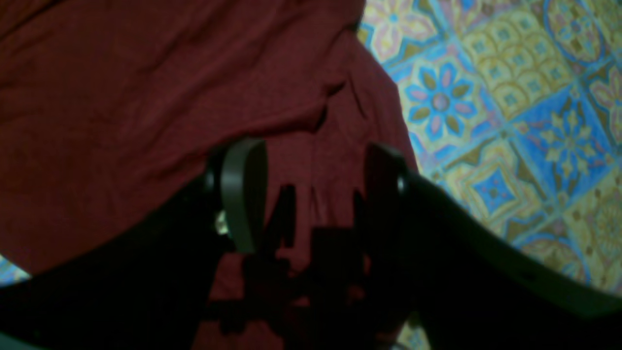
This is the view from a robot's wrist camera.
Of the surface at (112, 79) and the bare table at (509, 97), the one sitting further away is the bare table at (509, 97).
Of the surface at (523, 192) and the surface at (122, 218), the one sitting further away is the surface at (523, 192).
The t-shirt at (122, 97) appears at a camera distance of 0.205 m.
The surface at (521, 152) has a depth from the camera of 0.230 m.
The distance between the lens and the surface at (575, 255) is 0.221 m.
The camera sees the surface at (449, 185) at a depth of 0.220 m.
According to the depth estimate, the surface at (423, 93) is 0.231 m from the camera.
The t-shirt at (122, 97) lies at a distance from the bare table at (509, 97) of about 0.327 m.
